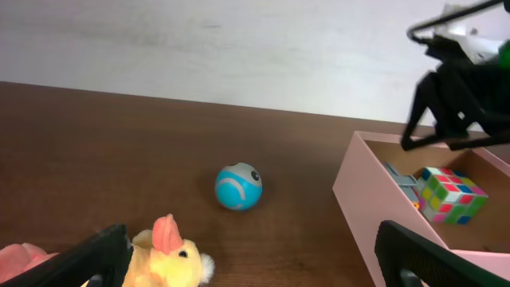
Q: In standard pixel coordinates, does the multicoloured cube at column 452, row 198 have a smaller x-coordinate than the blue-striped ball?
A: no
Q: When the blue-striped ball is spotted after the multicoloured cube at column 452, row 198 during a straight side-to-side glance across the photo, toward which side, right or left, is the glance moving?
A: left
